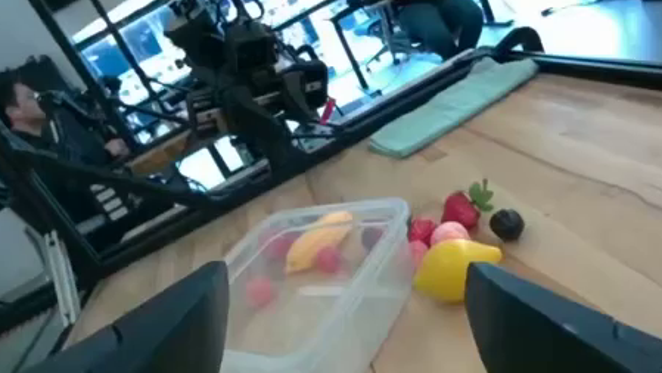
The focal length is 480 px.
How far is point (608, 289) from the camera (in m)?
0.292
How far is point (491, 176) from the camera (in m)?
0.472
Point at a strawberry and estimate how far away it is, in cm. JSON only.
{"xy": [462, 214], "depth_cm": 40.6}
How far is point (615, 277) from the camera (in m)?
0.297
